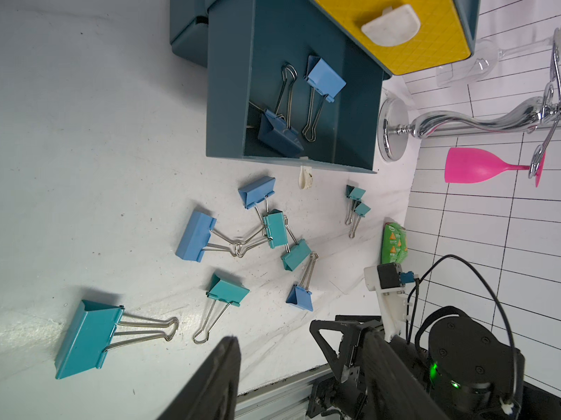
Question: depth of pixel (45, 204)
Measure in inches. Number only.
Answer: 7.8

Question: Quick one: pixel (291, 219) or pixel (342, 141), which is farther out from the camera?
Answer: pixel (291, 219)

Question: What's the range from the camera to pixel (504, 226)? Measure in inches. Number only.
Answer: 25.2

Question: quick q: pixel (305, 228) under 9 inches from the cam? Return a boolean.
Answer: False

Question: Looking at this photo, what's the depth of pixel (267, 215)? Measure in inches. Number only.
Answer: 13.4

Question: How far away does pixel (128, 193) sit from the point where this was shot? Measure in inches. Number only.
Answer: 9.2

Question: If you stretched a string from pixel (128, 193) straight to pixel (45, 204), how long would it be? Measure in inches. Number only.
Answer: 2.2

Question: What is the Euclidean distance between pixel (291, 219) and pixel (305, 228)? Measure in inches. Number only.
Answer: 1.5

